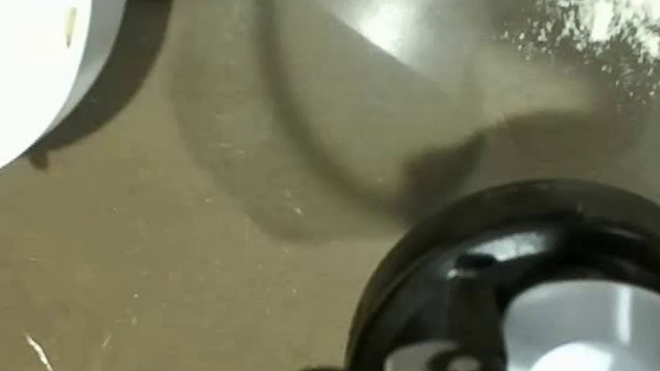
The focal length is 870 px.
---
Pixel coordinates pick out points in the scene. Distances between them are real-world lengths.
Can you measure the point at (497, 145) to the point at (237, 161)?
0.101 metres
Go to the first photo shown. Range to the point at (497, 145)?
0.318 metres
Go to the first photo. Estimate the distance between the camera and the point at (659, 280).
0.165 metres
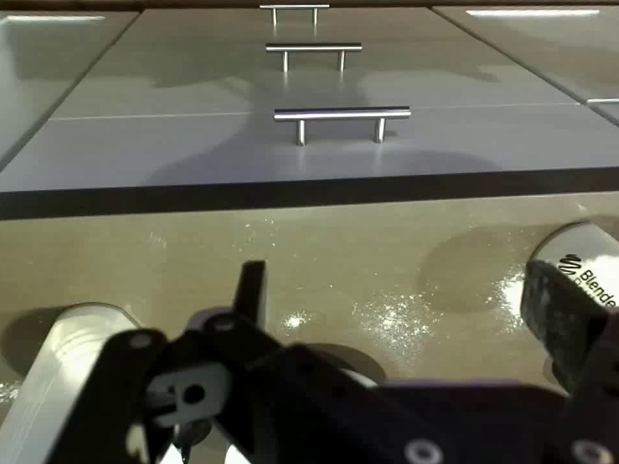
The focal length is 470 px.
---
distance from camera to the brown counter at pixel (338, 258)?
0.376 metres
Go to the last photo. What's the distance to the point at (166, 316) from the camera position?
0.389 metres
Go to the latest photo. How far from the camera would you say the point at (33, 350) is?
0.393 metres
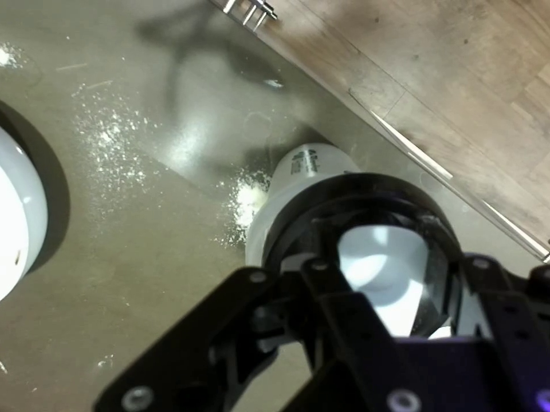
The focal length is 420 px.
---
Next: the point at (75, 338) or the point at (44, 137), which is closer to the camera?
the point at (44, 137)
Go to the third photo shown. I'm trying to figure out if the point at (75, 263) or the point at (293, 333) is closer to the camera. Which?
the point at (293, 333)
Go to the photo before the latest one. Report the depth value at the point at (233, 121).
0.493 metres
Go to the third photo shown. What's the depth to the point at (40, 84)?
0.317 metres
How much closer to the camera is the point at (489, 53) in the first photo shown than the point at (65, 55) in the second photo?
0.393 metres
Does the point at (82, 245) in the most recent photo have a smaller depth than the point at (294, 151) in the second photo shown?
yes
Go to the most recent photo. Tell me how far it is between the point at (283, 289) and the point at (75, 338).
0.355 metres
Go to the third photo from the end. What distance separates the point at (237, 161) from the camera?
0.346 metres
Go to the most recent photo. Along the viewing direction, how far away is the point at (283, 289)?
0.125 metres
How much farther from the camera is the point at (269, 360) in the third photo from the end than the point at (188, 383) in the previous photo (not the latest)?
0.264 metres
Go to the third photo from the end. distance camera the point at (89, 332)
0.395 metres
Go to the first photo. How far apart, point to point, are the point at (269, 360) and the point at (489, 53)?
0.164 metres
